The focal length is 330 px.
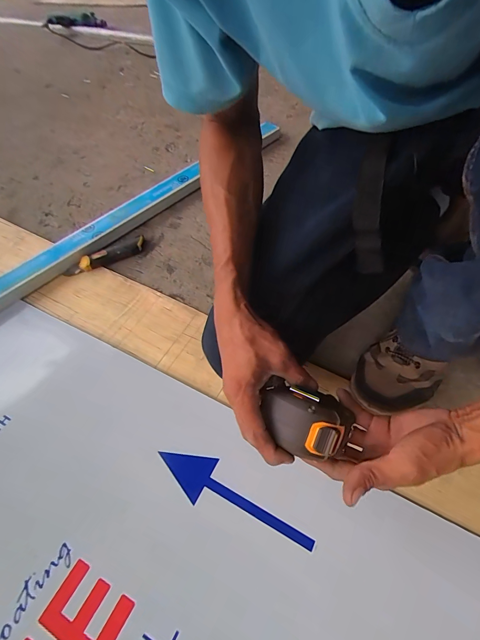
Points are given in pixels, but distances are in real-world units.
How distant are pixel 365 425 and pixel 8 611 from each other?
0.574 m

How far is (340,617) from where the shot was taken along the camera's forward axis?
0.362 metres

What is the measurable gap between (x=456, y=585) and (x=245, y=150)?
0.516 meters

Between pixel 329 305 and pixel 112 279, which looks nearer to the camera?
pixel 329 305

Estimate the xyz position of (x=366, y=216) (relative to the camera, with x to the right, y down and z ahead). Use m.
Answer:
(0.116, -0.096, 0.307)

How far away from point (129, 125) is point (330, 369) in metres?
0.876

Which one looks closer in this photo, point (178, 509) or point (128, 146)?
point (178, 509)

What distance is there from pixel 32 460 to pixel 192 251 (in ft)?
1.431

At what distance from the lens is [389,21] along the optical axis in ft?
0.507

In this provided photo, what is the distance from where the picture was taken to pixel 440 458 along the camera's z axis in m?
0.260

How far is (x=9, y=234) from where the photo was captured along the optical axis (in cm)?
67.4

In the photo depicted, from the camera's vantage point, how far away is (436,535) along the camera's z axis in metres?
0.382

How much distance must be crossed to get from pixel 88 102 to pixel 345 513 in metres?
1.255

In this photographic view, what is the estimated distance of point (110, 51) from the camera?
4.096 feet

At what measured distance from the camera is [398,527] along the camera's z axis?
1.321 feet

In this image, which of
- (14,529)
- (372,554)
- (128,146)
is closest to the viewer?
(372,554)

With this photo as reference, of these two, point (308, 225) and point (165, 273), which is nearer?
point (308, 225)

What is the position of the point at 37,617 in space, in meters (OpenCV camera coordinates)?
(-0.204, 0.299, 0.335)

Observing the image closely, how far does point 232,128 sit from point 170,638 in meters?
0.527

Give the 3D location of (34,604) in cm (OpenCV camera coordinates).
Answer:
(-21.1, 29.1, 34.1)

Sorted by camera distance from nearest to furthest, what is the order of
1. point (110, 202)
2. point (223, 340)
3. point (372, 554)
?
point (223, 340)
point (372, 554)
point (110, 202)

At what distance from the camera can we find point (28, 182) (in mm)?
783

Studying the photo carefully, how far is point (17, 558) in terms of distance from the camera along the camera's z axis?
49.3cm
